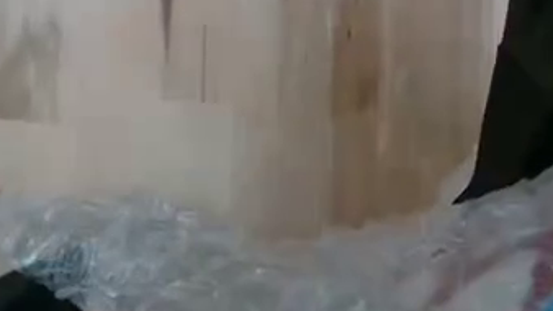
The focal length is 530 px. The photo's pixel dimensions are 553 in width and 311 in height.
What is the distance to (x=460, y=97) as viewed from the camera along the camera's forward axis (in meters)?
0.124

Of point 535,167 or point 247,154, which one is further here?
point 247,154

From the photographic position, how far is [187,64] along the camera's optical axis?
0.376 ft

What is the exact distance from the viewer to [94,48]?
11.2cm

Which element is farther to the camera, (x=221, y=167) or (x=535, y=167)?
(x=221, y=167)

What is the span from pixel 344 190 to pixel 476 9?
0.052 metres

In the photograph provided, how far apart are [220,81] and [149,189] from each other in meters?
0.028

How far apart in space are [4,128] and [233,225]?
0.052 metres

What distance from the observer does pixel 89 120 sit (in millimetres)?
110

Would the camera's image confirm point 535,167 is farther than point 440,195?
No

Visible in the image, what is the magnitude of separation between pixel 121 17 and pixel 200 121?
2.8 centimetres

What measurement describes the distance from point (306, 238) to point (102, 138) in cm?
4.9

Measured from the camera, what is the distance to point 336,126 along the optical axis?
11.9 cm

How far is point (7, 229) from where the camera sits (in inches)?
4.15

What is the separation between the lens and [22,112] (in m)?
0.108

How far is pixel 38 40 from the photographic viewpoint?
110 millimetres

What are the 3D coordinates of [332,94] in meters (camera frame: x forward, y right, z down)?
(0.119, 0.012, -0.013)

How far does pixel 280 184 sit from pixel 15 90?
0.060 metres

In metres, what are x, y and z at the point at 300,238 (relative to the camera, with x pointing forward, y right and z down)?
(0.115, 0.005, 0.018)

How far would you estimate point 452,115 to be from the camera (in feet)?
0.404

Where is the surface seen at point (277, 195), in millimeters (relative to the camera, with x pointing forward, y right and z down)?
(115, 0, 9)
